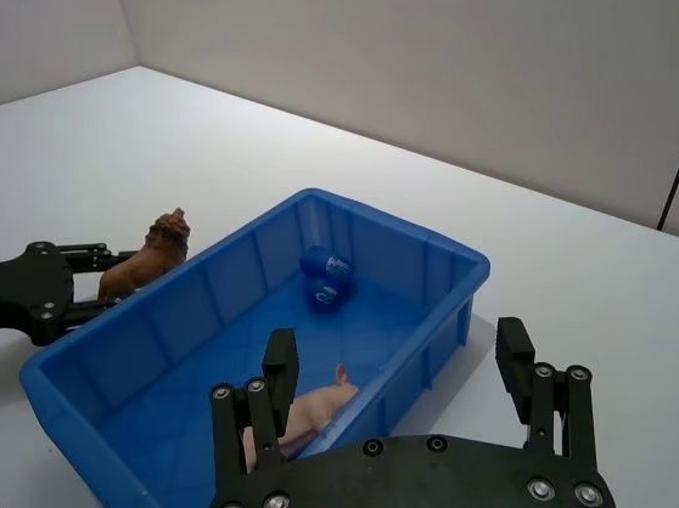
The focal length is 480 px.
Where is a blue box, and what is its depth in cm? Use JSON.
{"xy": [118, 391], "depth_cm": 31.7}
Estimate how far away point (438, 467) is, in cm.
10.8
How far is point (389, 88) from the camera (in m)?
0.607
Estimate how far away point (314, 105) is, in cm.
70.4
